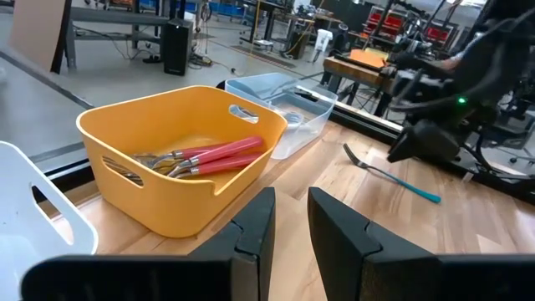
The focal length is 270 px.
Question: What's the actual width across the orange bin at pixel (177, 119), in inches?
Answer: 8.1 inches.

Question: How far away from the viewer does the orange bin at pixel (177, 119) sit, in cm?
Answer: 35.6 centimetres.

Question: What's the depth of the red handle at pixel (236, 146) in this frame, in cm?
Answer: 34.7 centimetres.

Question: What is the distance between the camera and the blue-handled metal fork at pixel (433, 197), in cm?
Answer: 42.6 centimetres.

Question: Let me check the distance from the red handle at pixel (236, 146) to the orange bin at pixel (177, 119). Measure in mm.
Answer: 87 millimetres.

